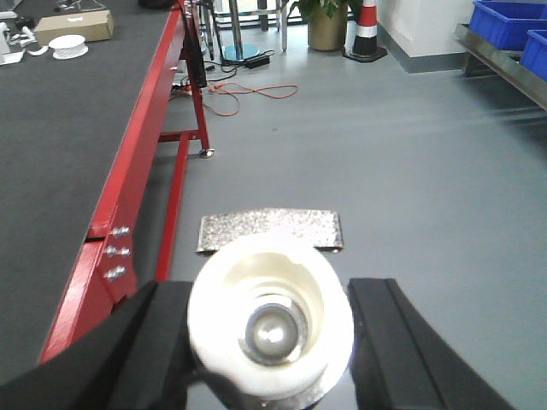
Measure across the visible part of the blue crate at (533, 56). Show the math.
Physical size ≈ 18.5 cm
Endpoints: (533, 30), (533, 72)
Apparent size = 72 − 30 = 42 px
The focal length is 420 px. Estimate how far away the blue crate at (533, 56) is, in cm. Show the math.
Depth = focal length × physical size / apparent size = 420 × 18.5 / 42 = 185.0 cm
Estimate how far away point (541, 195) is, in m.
1.76
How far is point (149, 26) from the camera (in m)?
1.45
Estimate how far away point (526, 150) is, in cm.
198.9
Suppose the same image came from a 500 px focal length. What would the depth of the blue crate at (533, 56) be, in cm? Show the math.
Depth = focal length × physical size / apparent size = 500 × 18.5 / 42 = 220.2 cm
